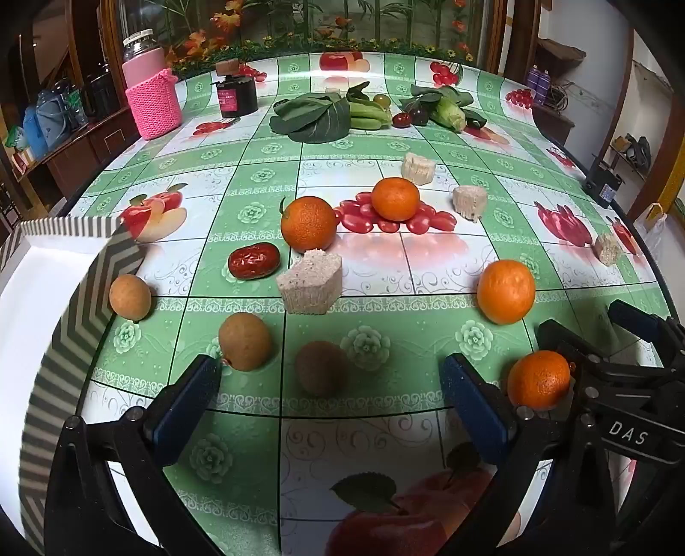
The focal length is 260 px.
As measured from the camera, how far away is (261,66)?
0.36 metres

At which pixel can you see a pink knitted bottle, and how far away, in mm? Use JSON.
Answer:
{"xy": [153, 99], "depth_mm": 250}

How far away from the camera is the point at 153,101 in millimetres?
253

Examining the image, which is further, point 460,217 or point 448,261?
point 460,217

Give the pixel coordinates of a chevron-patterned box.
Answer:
(86,300)

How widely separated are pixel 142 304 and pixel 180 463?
0.09 m

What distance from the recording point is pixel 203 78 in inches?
14.36

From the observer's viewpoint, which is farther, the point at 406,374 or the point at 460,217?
the point at 460,217

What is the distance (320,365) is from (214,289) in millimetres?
79

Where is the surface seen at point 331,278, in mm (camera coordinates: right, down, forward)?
(1, -1, 119)

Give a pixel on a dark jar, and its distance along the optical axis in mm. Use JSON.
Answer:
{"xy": [238, 96], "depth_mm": 286}

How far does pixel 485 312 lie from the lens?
0.12m

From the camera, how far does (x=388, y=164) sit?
0.21 metres

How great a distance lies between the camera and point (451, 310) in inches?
5.12

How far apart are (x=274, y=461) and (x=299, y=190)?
0.17 m

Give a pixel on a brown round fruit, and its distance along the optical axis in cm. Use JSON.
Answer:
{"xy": [321, 368], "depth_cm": 9.7}

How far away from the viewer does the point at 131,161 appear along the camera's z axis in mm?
261

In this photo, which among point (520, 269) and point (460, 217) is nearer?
point (520, 269)

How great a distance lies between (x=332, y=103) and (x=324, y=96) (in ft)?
0.12

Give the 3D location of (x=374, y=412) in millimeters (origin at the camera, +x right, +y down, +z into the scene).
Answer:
(19, 56, 101)

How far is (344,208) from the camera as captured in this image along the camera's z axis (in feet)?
0.58

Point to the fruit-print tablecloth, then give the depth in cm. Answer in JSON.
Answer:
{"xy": [385, 274], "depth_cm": 14.4}

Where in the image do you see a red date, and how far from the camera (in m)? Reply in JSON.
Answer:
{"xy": [254, 266], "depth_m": 0.132}
